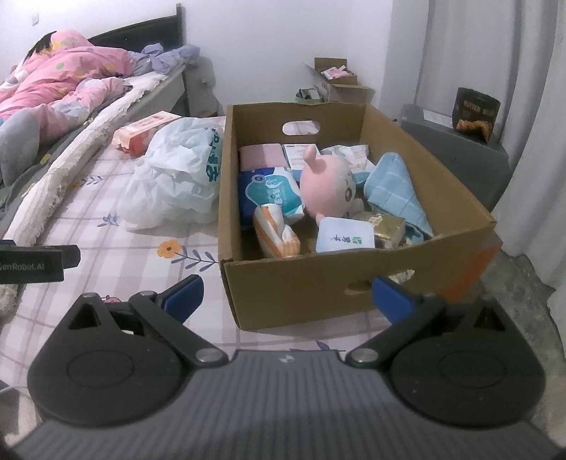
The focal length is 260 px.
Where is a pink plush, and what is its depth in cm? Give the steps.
Position in the image: (327, 181)
Opposite edges: (299, 187), (352, 175)
Size in pixels = sqrt((352 - 299)^2 + (187 - 175)^2) = 54 px
Actual size ≈ 7.5 cm
Distance from the camera = focal length * actual size / size in pixels = 260 * 7.5 / 54 = 36.1 cm
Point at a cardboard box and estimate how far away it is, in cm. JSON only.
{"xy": [270, 293], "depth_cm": 22.1}
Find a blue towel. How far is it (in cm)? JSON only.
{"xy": [388, 189], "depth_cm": 36.8}
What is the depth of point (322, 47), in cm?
174.5
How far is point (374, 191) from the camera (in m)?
0.379
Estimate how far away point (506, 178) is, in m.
0.901
